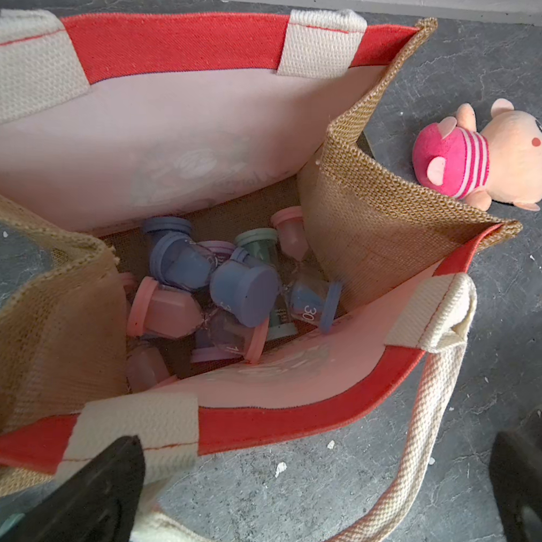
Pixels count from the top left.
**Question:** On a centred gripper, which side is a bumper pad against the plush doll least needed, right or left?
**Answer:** left

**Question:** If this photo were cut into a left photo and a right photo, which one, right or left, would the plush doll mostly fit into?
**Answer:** right

